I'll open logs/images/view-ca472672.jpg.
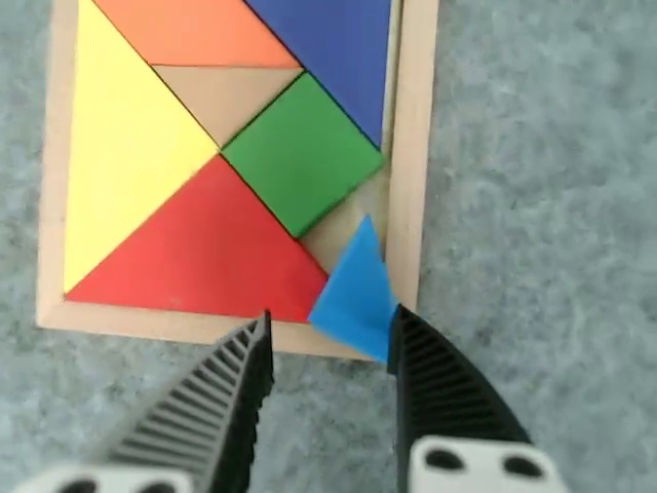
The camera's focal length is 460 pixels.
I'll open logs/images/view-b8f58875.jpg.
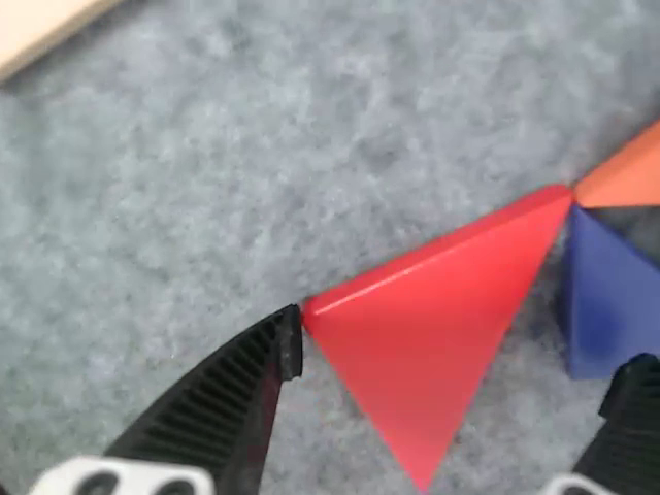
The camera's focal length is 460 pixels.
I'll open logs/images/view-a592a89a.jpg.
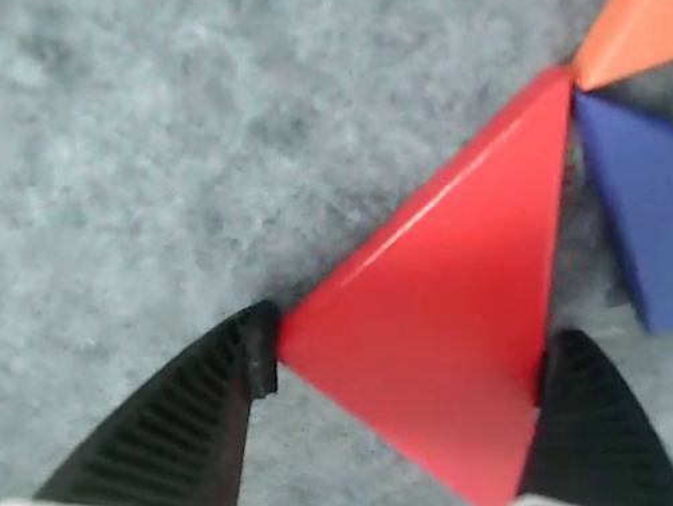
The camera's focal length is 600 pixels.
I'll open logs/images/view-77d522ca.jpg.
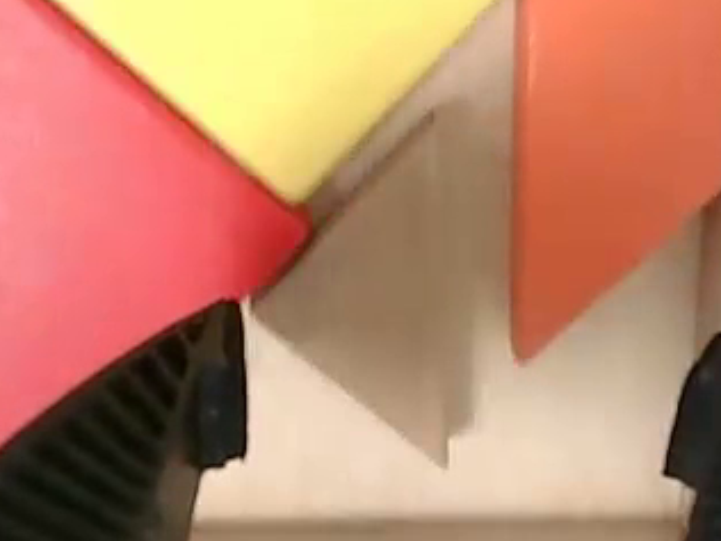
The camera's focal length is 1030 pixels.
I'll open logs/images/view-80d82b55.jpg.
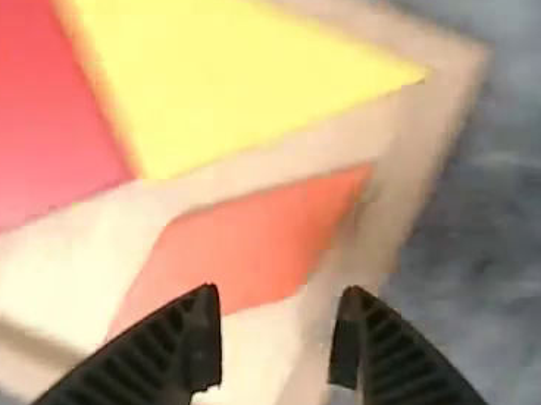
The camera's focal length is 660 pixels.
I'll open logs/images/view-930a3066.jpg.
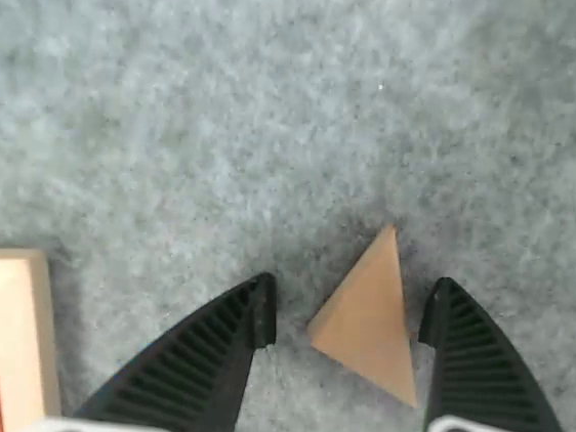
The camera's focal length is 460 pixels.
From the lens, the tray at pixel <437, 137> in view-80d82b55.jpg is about 15 cm away.
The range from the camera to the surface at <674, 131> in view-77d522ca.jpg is 12 cm.
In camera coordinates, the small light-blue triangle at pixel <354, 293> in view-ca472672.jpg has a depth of 15 cm.
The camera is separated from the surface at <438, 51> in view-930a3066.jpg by 10 cm.
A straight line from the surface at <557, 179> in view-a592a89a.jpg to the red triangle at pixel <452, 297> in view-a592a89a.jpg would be 3 cm long.
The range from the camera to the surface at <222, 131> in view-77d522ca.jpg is 13 cm.
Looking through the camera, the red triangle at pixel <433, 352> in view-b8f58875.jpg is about 12 cm away.
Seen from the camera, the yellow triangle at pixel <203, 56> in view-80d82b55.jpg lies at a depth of 15 cm.
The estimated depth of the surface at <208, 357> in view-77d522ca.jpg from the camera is 11 cm.
